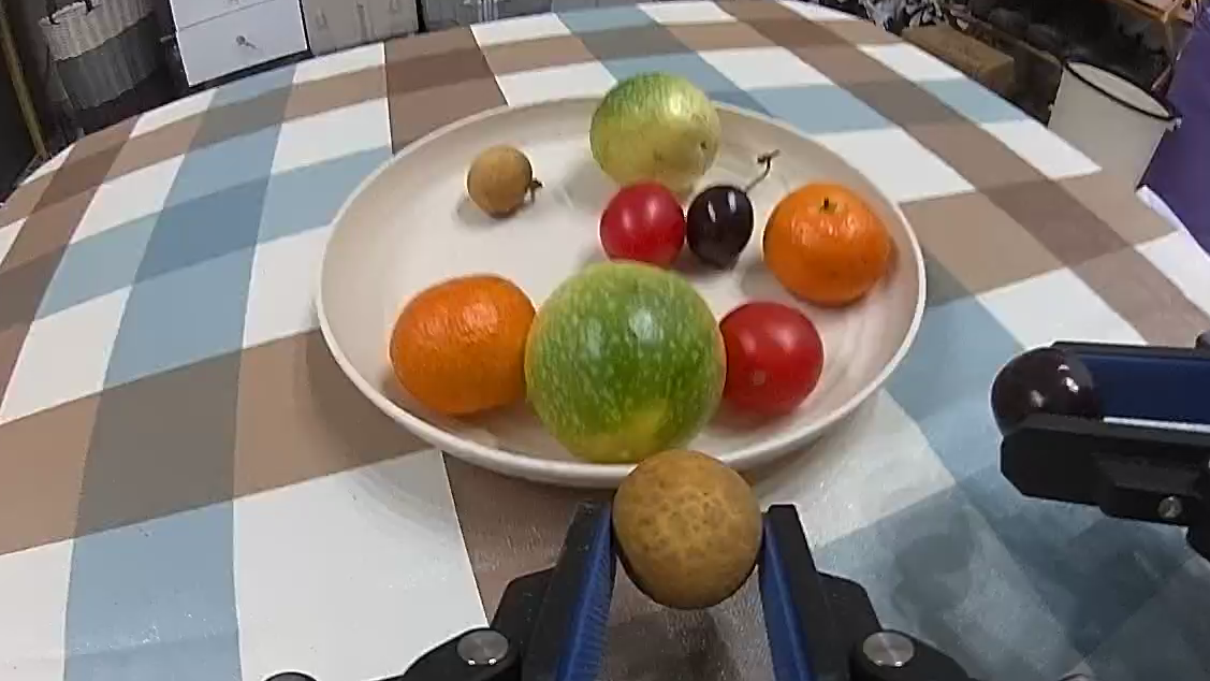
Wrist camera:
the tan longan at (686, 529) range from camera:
114 mm.
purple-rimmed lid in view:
N.
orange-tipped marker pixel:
Not in frame.
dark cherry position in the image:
(1046, 384)
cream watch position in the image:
No cream watch in view.
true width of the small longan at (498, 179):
34 mm.
